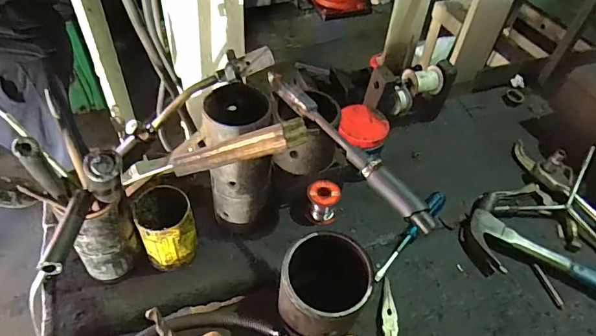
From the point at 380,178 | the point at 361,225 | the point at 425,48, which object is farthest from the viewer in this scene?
the point at 425,48

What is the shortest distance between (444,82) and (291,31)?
55.51 inches

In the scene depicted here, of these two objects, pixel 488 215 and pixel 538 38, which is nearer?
pixel 488 215

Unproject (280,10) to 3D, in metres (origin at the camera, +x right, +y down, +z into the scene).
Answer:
(-0.082, -0.757, 1.993)

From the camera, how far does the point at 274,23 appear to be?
2.041 meters

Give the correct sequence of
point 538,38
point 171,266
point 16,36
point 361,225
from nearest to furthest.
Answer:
point 171,266 < point 361,225 < point 16,36 < point 538,38

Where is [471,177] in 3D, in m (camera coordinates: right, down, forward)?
(0.314, 0.017, 0.749)

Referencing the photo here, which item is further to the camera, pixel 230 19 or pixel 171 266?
pixel 230 19

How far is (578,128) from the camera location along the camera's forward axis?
2.497 feet

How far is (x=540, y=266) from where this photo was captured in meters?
0.635

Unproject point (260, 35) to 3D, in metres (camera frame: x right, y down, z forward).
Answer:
(-0.189, -0.661, 2.072)

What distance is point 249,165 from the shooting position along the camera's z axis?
54.0 centimetres

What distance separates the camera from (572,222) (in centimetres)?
67.4

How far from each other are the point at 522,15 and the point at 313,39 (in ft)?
3.438

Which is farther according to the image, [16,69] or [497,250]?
[16,69]

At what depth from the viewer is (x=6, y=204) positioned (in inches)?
15.51

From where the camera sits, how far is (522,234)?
672mm

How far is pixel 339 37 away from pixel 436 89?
51.35 inches

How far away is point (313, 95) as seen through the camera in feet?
1.708

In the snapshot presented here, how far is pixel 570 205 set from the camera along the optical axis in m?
0.681

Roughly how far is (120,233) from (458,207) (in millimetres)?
525

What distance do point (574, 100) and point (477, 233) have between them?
1.098 feet

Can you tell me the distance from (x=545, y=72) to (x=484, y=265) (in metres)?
0.468
